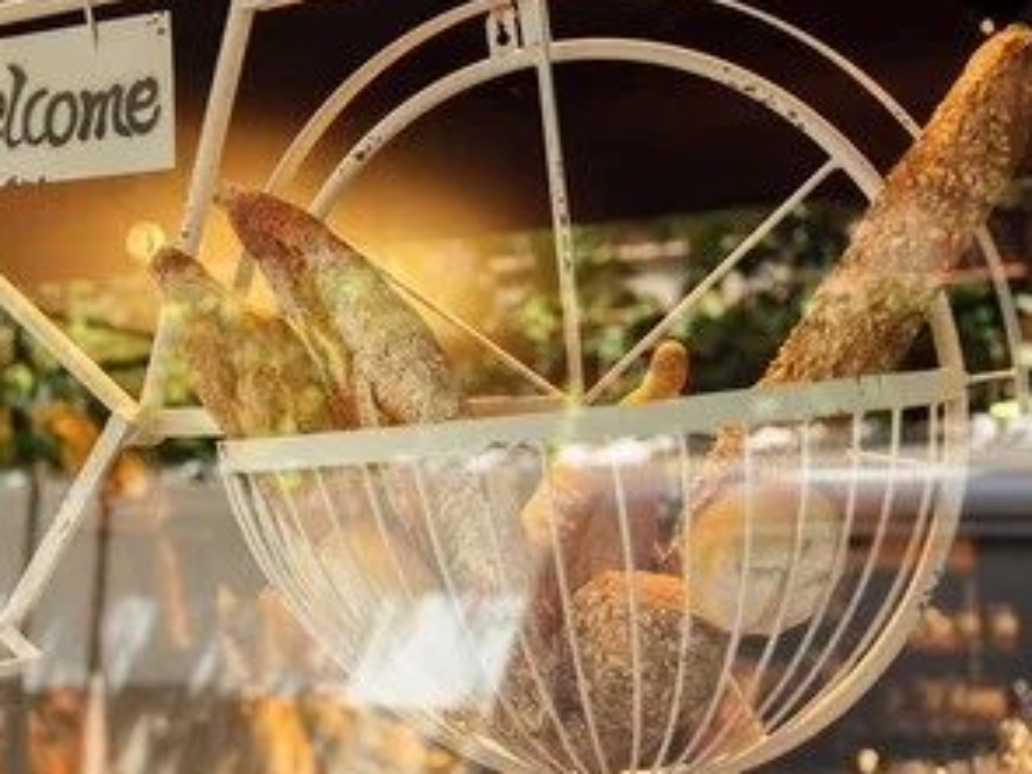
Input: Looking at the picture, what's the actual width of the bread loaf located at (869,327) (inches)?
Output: It's about 2.8 in across.
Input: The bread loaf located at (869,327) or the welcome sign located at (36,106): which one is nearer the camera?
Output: The bread loaf is closer to the camera.
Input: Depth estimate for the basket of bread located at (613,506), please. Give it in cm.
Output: Around 204.3 cm.
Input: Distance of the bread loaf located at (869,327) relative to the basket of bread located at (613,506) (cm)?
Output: Straight line: 22.4 cm.
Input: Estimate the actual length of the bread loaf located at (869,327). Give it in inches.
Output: It measures roughly 17.9 in.
